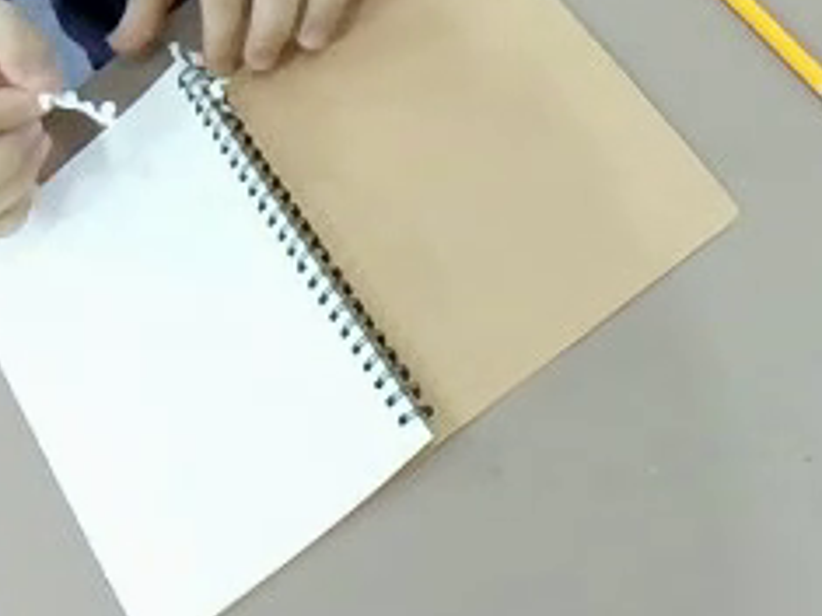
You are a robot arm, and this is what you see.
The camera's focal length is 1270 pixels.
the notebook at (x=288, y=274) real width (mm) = 279
